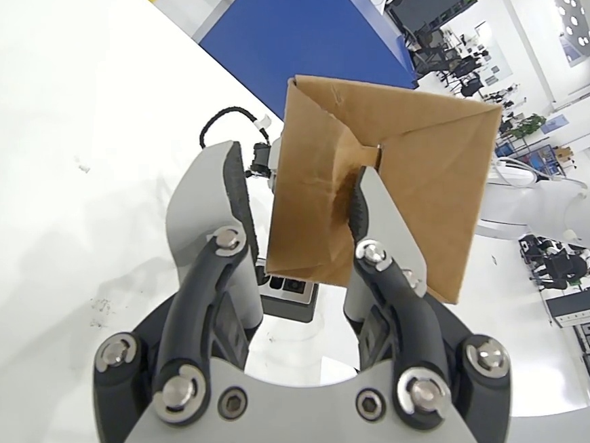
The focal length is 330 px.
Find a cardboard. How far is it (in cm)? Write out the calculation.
Position in the image: (430, 146)
Endpoints: (277, 172), (479, 204)
Apparent span = √((479 − 277)² + (204 − 172)²) = 205 px
True span ≈ 8.1 cm
Depth = focal length × true span / apparent span = 330 × 8.1 / 205 = 13.0 cm
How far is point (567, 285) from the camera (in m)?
5.034
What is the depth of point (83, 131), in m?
0.325
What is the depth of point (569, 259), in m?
4.951
